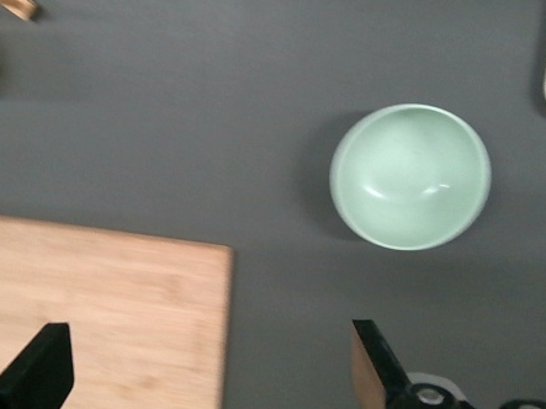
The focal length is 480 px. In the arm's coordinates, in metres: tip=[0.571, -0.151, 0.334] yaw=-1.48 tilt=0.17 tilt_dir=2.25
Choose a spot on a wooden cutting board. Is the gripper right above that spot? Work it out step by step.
Wooden cutting board: pixel (142, 301)
Spot straight below the gripper: (278, 171)
Gap right in the image: about -0.154 m
Gap up in the image: about -0.146 m
Image right, in the arm's axes = (cos(yaw), sin(yaw)) = (cos(-1.48), sin(-1.48)) = (0.091, -0.996)
Image up, in the arm's axes = (-sin(yaw), cos(yaw)) = (0.996, 0.091)
Move = gap right * image right + gap up * image up = -0.154 * (0.091, -0.996) + (-0.146) * (0.996, 0.091) = (-0.159, 0.140) m
New position = tip + move = (0.571, -0.151) + (-0.159, 0.140) = (0.412, -0.011) m
Length of the move = sqrt((-0.159)^2 + 0.140^2) = 0.212 m
Lined up (within 0.02 m)? 0.212 >= 0.02, so no
